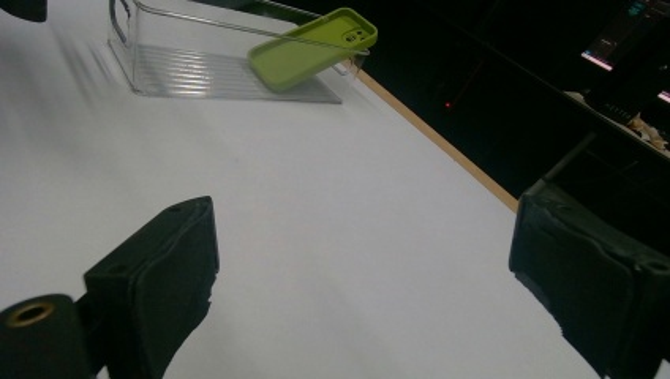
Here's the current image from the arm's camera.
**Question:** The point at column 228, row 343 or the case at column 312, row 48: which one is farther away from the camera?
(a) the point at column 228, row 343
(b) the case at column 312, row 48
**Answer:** b

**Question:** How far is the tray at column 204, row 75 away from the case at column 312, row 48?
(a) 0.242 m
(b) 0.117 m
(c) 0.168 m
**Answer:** b

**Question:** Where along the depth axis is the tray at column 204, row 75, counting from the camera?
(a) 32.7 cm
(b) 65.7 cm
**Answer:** a

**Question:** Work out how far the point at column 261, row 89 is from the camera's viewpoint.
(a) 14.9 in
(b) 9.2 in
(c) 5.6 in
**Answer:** a

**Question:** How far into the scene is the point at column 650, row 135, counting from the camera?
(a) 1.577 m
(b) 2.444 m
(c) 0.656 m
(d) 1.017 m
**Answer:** d

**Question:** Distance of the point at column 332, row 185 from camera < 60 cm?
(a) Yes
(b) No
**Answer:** a

